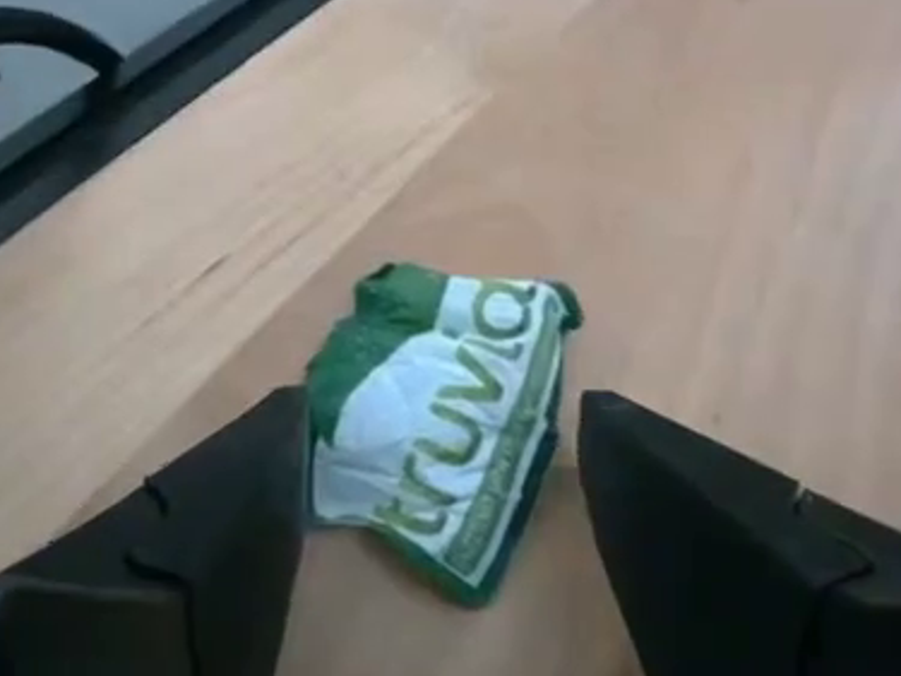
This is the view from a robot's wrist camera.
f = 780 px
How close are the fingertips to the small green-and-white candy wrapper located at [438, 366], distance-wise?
about 0.01 m
